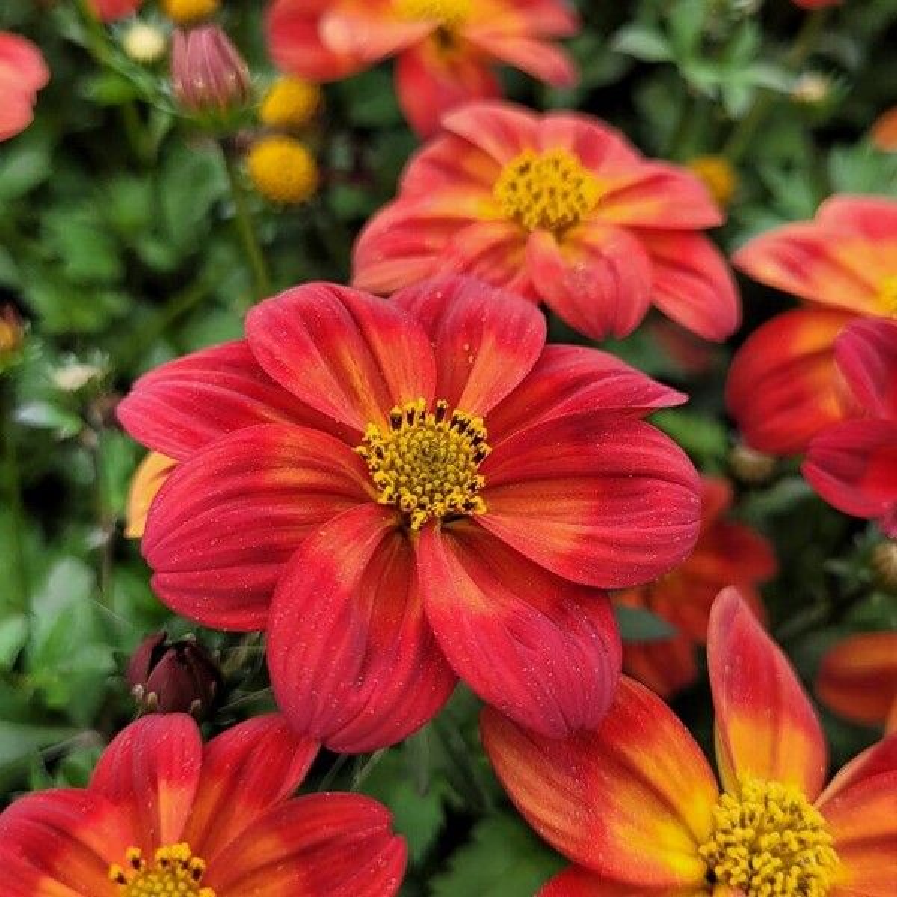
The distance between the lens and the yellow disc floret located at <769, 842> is 15.9 centimeters.
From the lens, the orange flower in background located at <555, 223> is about 20.0 centimeters away.
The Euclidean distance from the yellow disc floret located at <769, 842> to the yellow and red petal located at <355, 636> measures 4.0 centimeters.
